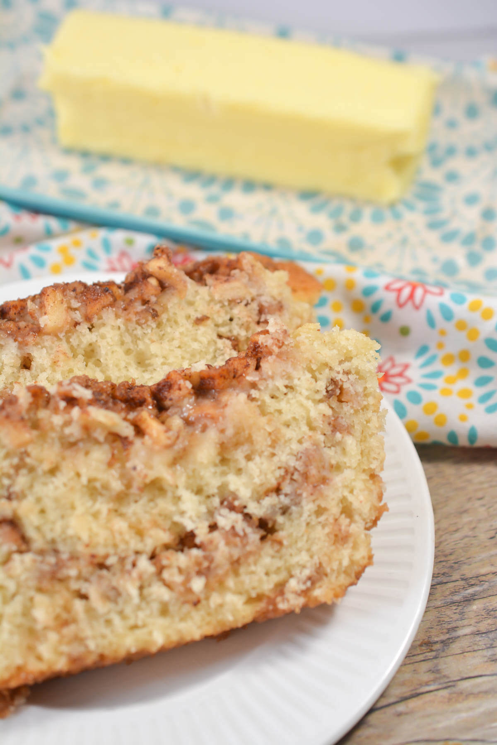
the stick of butter at (240, 103) behind pixel (215, 520) (depth) - 0.114 metres
Euclidean pixel (471, 223)–the stick of butter at (240, 103) - 0.076 metres
pixel (184, 386) depth value - 0.177 metres
